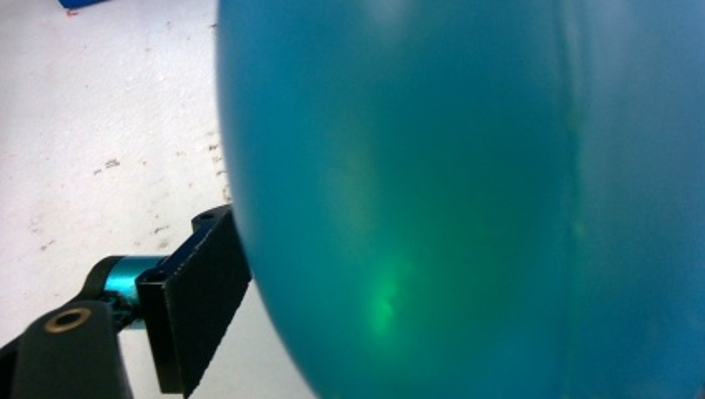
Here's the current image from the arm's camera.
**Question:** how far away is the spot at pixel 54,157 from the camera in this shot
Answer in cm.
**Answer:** 23.6 cm

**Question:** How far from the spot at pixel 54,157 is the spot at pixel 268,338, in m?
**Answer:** 0.193 m

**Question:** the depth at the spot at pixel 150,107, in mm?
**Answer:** 256 mm

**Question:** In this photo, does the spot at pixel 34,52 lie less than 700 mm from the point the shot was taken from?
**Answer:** Yes

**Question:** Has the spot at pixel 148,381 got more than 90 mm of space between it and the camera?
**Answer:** Yes

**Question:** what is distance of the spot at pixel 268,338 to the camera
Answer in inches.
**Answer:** 6.9 in

